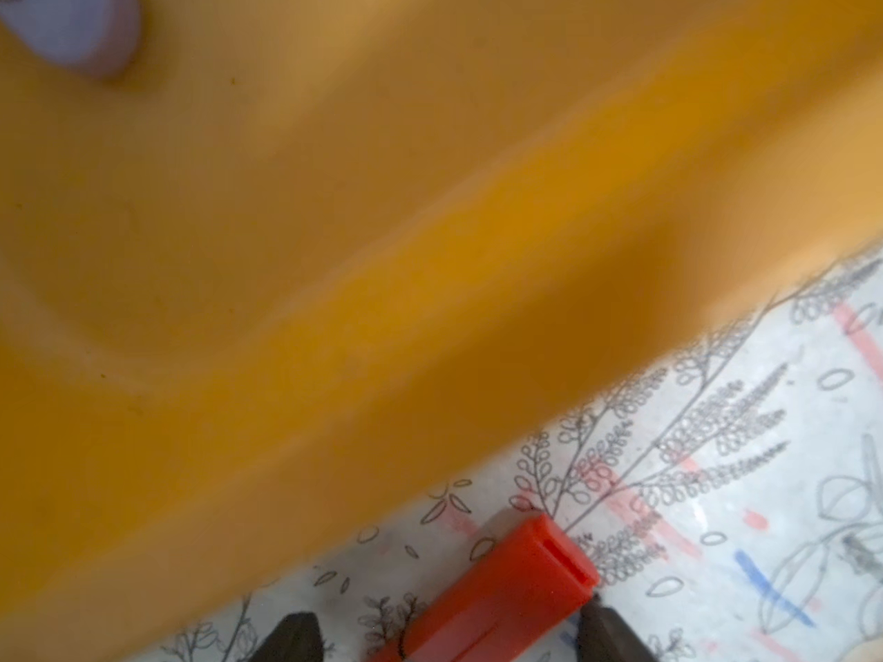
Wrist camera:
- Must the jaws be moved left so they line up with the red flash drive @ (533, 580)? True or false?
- False.
